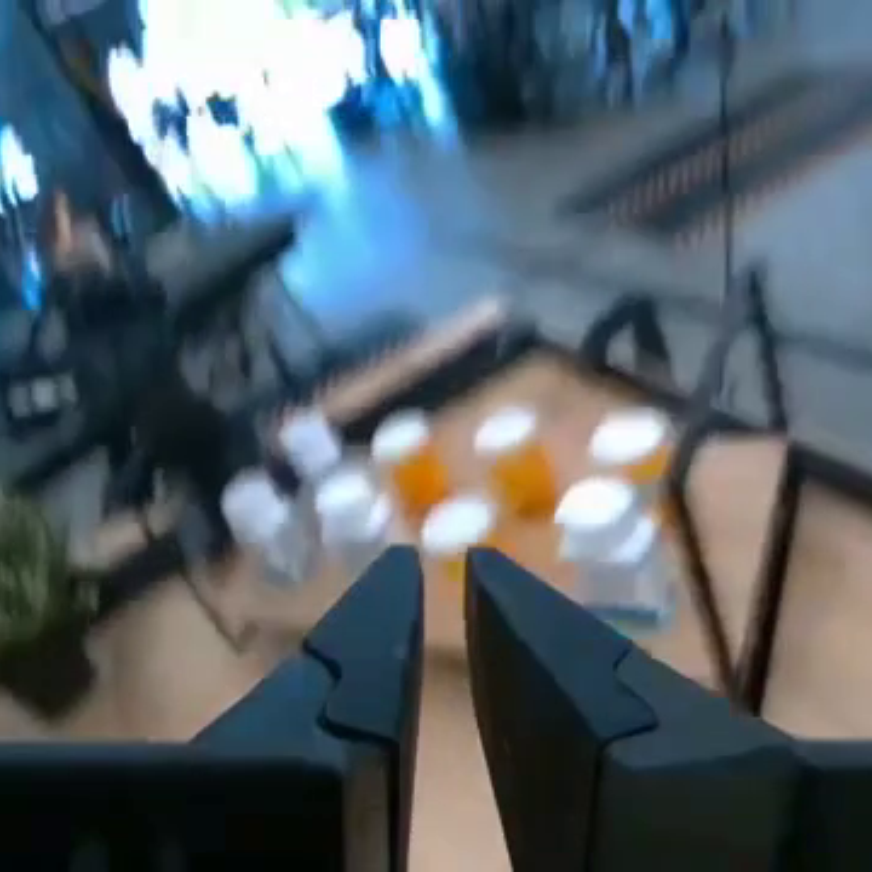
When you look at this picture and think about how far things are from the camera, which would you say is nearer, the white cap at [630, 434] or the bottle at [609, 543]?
bottle
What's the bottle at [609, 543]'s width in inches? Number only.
2.0
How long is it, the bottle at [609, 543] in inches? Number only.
3.7
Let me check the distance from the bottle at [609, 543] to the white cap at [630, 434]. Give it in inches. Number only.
3.8
